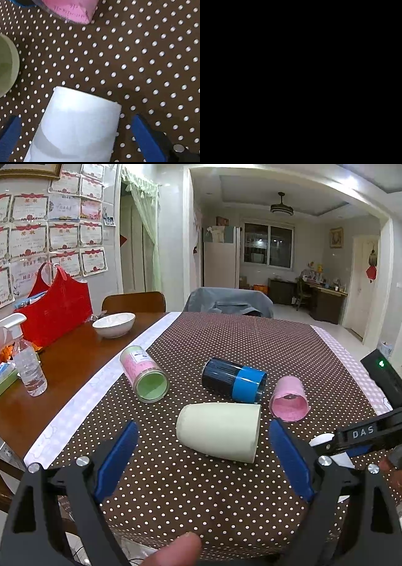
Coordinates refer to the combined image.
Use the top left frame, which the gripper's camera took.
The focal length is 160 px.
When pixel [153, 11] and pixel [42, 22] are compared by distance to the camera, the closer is pixel [153, 11].
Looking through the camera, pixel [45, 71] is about 0.152 m away.
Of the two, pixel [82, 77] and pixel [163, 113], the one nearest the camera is pixel [163, 113].
